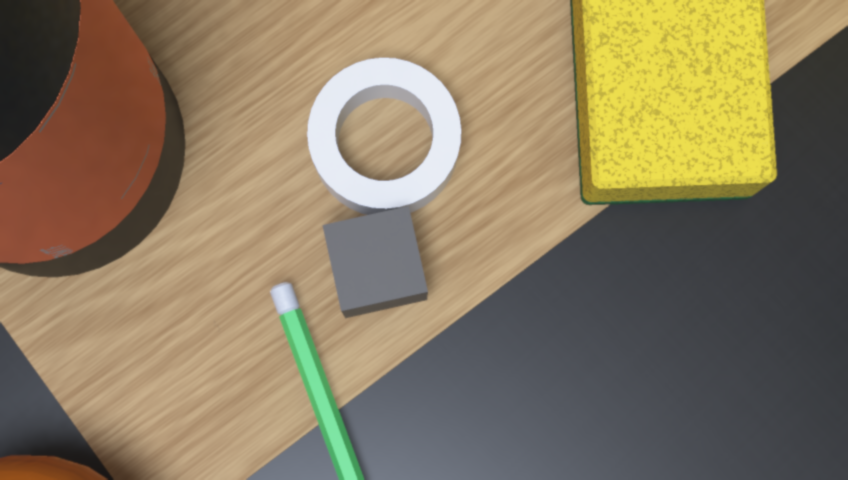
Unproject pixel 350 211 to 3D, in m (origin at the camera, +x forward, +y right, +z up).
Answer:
(0.488, -0.025, 0.010)

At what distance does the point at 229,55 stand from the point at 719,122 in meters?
0.165

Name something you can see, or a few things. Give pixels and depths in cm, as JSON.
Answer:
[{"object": "cube", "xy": [375, 262], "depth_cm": 45.8}]

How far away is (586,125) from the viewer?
0.465 meters

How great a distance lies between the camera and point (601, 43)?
18.11 inches

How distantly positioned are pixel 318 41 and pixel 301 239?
0.068 m

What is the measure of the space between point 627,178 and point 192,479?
0.561ft

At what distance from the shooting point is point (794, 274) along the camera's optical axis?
489 mm

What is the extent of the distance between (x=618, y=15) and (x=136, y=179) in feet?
0.520

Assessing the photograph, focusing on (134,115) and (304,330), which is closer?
(134,115)

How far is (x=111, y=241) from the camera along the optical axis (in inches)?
18.08

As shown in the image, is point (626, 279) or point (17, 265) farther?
point (626, 279)

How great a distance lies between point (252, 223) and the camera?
488 millimetres

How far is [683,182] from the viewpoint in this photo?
0.455 m

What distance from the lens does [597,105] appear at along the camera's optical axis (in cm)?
45.7

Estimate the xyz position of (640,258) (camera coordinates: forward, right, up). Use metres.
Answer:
(0.490, 0.073, -0.006)

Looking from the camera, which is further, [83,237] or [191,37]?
[191,37]

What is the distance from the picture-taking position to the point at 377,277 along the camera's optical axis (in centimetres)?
45.7
